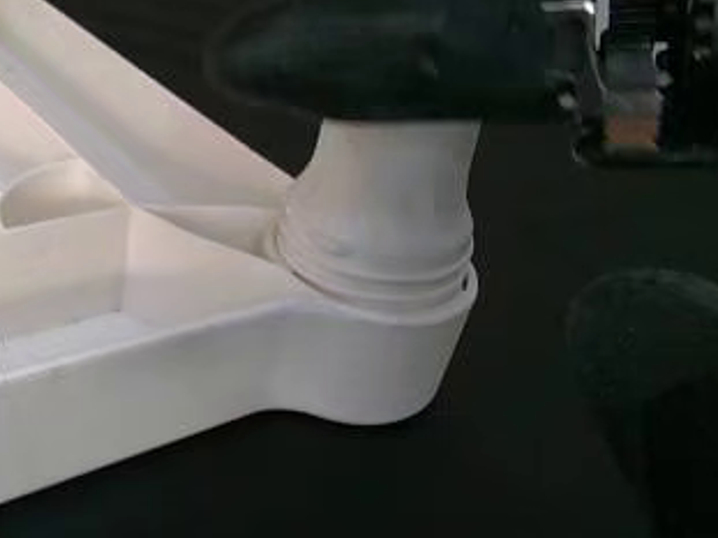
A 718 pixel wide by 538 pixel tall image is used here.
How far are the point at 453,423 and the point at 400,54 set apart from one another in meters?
0.109

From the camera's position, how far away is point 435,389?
10.24 inches

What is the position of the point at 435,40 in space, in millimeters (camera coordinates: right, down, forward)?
(14, -44, 184)

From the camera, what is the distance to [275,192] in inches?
10.79

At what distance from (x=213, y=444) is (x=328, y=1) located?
0.354ft

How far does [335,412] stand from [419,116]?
0.278ft

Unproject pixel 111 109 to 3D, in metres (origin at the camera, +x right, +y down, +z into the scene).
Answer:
(-0.092, -0.060, 0.346)

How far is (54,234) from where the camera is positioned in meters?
0.230

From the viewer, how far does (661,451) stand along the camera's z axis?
9.1 cm

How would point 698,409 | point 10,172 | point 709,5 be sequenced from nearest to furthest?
point 698,409 → point 709,5 → point 10,172

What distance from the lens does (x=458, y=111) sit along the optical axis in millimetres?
193

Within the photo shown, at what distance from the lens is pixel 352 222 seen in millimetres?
226

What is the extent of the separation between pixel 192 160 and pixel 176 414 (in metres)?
0.112

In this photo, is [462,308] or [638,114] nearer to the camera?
[638,114]

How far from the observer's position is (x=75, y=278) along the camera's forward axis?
0.240 meters

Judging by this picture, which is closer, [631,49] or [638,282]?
[638,282]

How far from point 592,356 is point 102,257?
16.8 cm

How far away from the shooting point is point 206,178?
0.302 metres

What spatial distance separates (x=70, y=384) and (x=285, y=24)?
87 millimetres

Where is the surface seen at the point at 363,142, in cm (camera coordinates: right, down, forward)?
(0.1, -2.9, 21.8)

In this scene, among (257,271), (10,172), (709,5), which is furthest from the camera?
(10,172)

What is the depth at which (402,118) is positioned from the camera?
0.653 feet

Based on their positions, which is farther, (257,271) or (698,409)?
(257,271)
